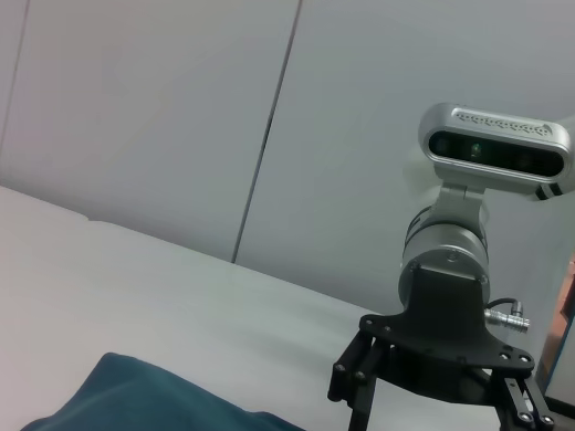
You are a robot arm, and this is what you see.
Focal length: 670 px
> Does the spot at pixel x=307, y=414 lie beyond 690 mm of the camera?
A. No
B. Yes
A. No
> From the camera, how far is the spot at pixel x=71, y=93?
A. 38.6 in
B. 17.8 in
A. 38.6 in
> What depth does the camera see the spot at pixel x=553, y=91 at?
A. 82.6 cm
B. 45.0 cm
A. 82.6 cm
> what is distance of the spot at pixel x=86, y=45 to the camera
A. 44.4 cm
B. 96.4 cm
B. 96.4 cm
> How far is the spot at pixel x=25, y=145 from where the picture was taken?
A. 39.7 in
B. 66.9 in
A. 39.7 in
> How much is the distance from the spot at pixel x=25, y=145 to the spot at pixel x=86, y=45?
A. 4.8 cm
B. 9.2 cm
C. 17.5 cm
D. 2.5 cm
C. 17.5 cm
